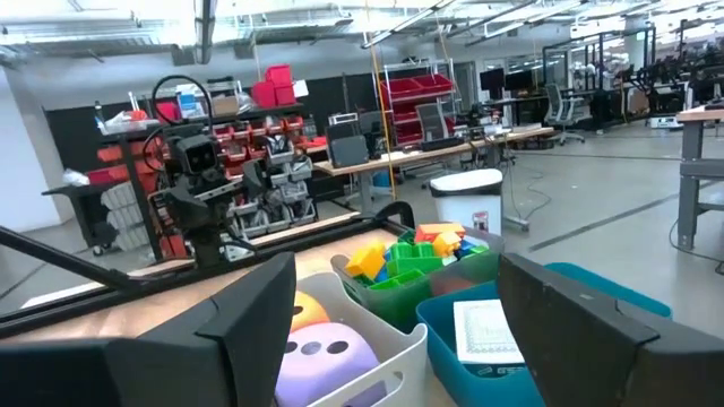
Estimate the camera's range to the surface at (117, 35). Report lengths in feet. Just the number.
13.9
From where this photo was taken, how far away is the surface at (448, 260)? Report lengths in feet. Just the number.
1.5
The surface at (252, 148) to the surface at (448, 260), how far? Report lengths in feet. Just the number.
6.8
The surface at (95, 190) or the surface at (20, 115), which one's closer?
surface at (95, 190)
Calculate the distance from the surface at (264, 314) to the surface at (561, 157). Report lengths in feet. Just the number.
19.3
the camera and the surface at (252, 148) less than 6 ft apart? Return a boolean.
false
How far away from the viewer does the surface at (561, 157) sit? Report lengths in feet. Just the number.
17.0
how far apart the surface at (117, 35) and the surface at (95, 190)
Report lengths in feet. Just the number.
6.9
